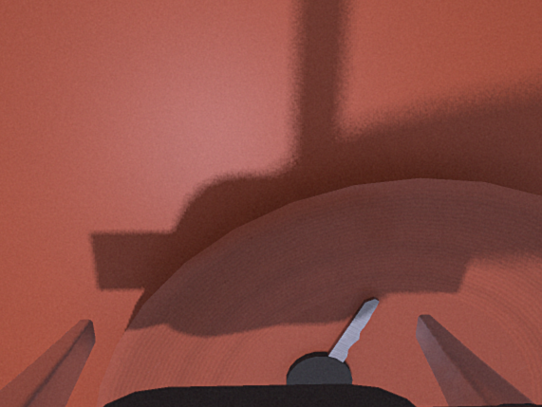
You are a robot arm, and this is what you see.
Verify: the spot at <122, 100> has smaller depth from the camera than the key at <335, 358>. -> yep
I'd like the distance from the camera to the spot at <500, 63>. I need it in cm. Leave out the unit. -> 13.9
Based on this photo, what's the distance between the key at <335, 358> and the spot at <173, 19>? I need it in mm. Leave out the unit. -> 140
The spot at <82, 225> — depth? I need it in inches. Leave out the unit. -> 6.0
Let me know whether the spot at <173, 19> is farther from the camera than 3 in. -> yep
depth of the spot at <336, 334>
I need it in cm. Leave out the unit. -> 16.9
